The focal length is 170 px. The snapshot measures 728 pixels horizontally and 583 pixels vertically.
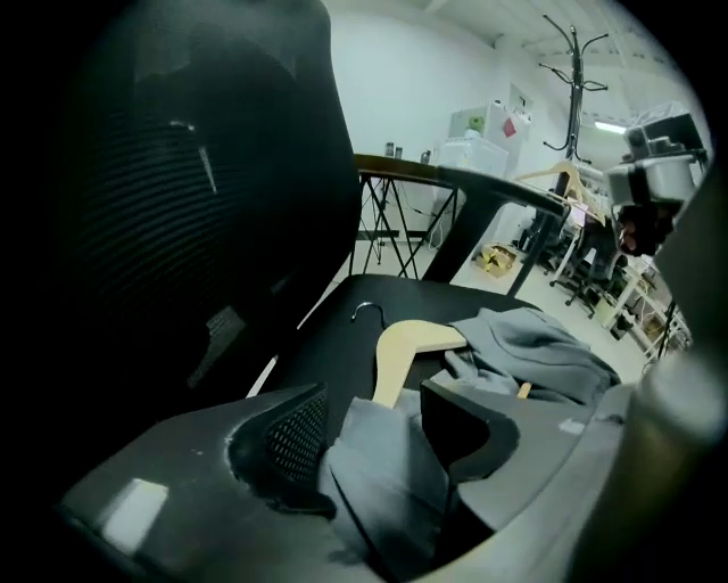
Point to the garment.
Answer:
(387, 456)

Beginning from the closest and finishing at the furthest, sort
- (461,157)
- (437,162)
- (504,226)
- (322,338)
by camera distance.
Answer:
(322,338)
(461,157)
(437,162)
(504,226)

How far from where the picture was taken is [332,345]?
0.649 ft

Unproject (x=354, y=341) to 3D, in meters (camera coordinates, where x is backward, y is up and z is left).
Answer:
(-0.202, -0.056, 0.015)

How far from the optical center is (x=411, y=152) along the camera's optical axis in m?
1.308

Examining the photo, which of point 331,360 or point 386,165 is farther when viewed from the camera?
point 386,165

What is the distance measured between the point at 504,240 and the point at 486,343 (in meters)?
2.841

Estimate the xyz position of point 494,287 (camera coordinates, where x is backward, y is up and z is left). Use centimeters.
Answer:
(-131.3, 6.1, -112.1)

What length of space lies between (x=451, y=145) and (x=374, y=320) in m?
1.176

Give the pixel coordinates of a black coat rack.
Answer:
[577, 76]

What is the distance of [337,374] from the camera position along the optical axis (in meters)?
0.170

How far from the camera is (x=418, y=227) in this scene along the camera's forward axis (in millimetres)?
1784

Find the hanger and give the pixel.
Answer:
(408, 341)

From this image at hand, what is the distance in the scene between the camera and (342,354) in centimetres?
18.8

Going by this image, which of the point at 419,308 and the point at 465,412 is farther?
the point at 419,308

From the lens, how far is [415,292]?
274 mm

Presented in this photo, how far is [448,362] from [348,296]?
0.547 feet

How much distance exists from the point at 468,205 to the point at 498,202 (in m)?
0.050

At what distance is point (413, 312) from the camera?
23.9 centimetres

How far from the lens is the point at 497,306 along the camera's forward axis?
0.825ft
